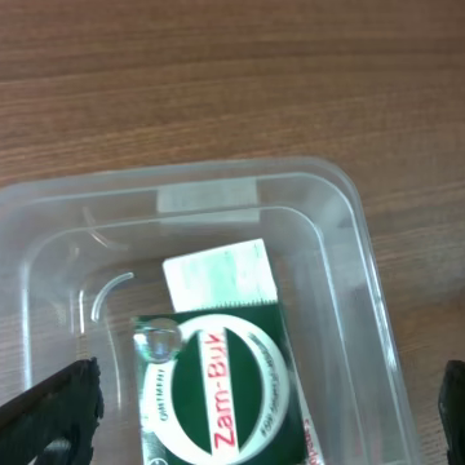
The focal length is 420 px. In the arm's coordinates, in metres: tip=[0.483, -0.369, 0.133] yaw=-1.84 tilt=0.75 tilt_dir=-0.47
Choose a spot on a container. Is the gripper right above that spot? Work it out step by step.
Container: pixel (70, 238)
Spot straight below the gripper: (223, 364)
Gap right in the picture ≈ -0.069 m
Gap up in the picture ≈ 0.050 m
Picture right, in the arm's axes = (cos(yaw), sin(yaw)) = (cos(-1.84), sin(-1.84)) = (-0.266, -0.964)
Picture up, in the arm's axes = (-sin(yaw), cos(yaw)) = (0.964, -0.266)
Move = gap right × picture right + gap up × picture up = -0.069 × (-0.266, -0.964) + 0.050 × (0.964, -0.266) = (0.067, 0.053) m
Goal = tip + move = (0.483, -0.369) + (0.067, 0.053) = (0.550, -0.316) m
Length of the move = √(0.067² + 0.053²) = 0.085 m
Lined up (within 0.02 m)? 0.085 ≥ 0.02, so no
